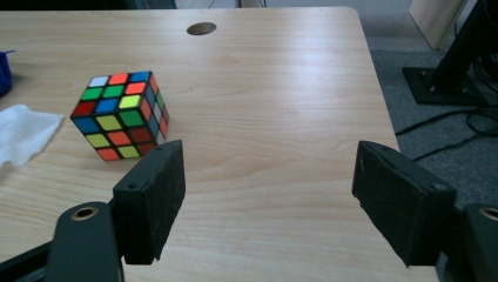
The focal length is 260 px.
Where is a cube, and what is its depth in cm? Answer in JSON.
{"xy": [120, 116], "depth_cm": 20.1}
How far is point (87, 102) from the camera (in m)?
0.207
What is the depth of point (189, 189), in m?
0.212
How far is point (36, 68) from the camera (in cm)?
36.9
